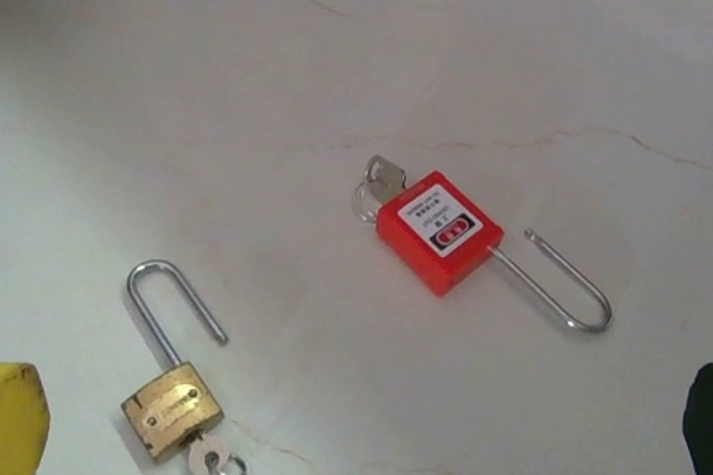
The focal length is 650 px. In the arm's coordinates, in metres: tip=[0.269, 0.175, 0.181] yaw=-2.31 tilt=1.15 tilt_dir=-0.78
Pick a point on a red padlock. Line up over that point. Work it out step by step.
Red padlock: pixel (438, 238)
Spot straight below the gripper: below the picture
Gap right in the picture ≈ 0.043 m
Gap up in the picture ≈ 0.124 m
Picture right, in the arm's axes = (cos(yaw), sin(yaw)) = (cos(-2.31), sin(-2.31)) = (-0.674, -0.739)
Picture up, in the arm's axes = (-sin(yaw), cos(yaw)) = (0.739, -0.674)
Move = gap right · picture right + gap up · picture up = 0.043 · (-0.674, -0.739) + 0.124 · (0.739, -0.674) = (0.063, -0.115) m
New position = tip + move = (0.269, 0.175) + (0.063, -0.115) = (0.332, 0.060) m
Length of the move = √(0.063² + (-0.115)²) = 0.131 m
Lined up already (within 0.02 m)? 0.131 ≥ 0.02, so no
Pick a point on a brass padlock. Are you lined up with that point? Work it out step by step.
Brass padlock: pixel (172, 404)
Spot straight below the gripper: below the picture
Gap right in the picture ≈ -0.062 m
Gap up in the picture ≈ 0.050 m
Picture right, in the arm's axes = (cos(yaw), sin(yaw)) = (cos(-2.31), sin(-2.31)) = (-0.674, -0.739)
Picture up, in the arm's axes = (-sin(yaw), cos(yaw)) = (0.739, -0.674)
Move = gap right · picture right + gap up · picture up = -0.062 · (-0.674, -0.739) + 0.050 · (0.739, -0.674) = (0.079, 0.012) m
New position = tip + move = (0.269, 0.175) + (0.079, 0.012) = (0.348, 0.187) m
Length of the move = √(0.079² + 0.012²) = 0.080 m
Lined up (within 0.02 m)? 0.080 ≥ 0.02, so no
